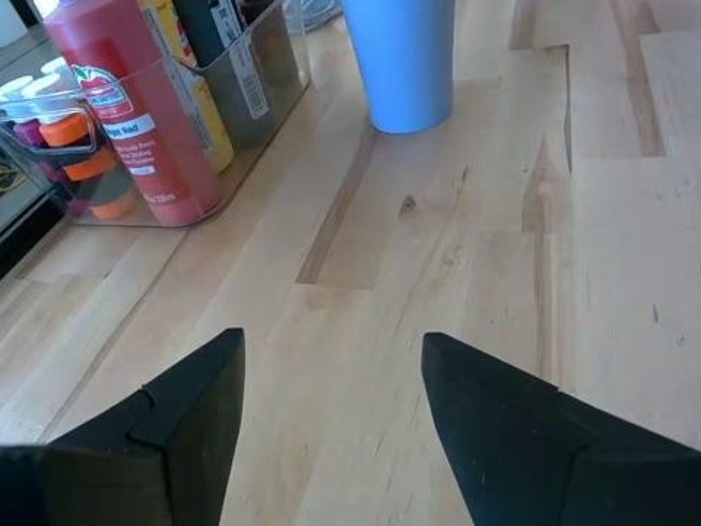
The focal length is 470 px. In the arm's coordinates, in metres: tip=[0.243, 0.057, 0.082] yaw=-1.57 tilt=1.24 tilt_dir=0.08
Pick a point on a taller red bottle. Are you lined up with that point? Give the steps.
Taller red bottle: pixel (98, 29)
Spot straight below the gripper: (380, 512)
Gap right in the picture ≈ -0.096 m
Gap up in the picture ≈ 0.181 m
Picture right, in the arm's axes = (cos(yaw), sin(yaw)) = (cos(-1.57), sin(-1.57)) = (0.001, -1.000)
Picture up, in the arm's axes = (-sin(yaw), cos(yaw)) = (1.000, 0.001)
Move = gap right × picture right + gap up × picture up = -0.096 × (0.001, -1.000) + 0.181 × (1.000, 0.001) = (0.181, 0.096) m
Target = tip + move = (0.243, 0.057) + (0.181, 0.096) = (0.424, 0.153) m
Length of the move = √(0.181² + 0.096²) = 0.205 m
Lined up (within 0.02 m)? 0.205 ≥ 0.02, so no
